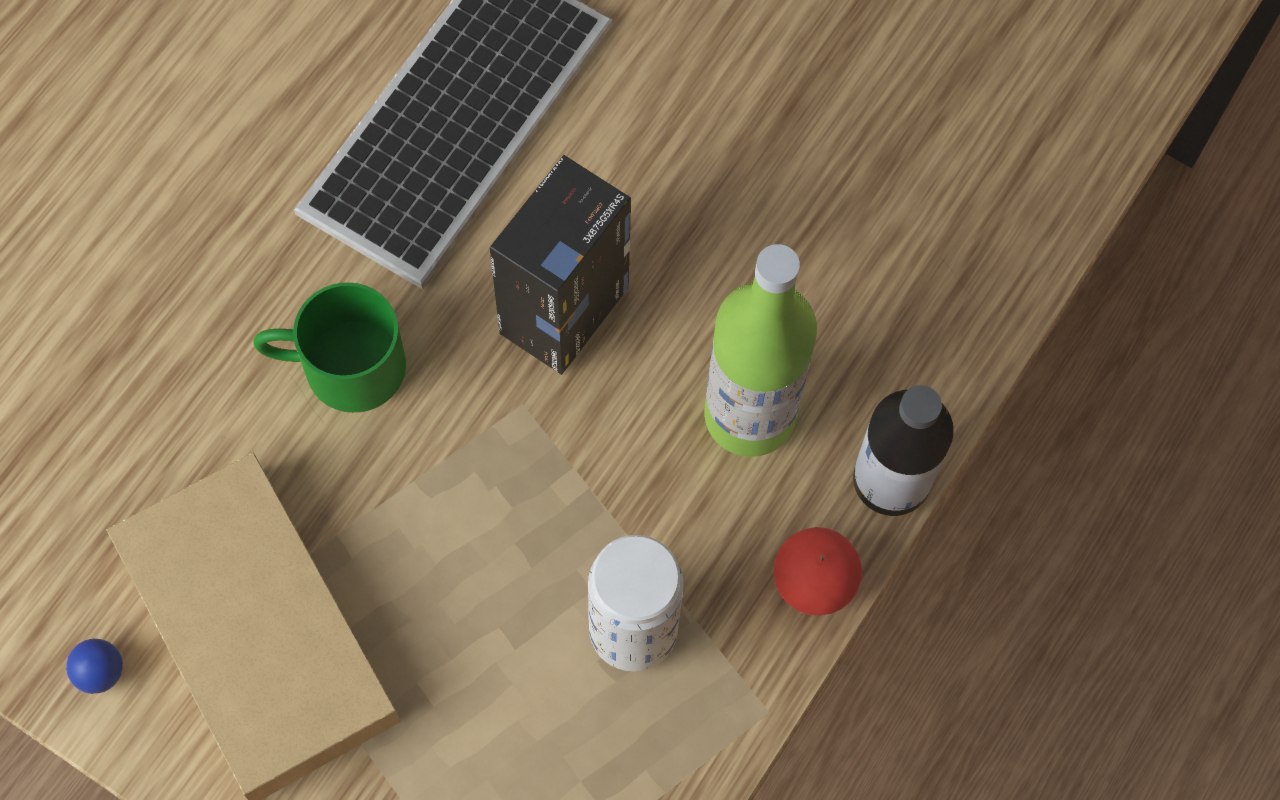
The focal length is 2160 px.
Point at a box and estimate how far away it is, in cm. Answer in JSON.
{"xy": [253, 628], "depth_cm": 166.9}
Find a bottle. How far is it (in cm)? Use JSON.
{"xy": [903, 451], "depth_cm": 163.2}
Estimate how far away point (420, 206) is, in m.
1.83
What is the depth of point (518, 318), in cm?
174.1
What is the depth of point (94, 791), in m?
2.38
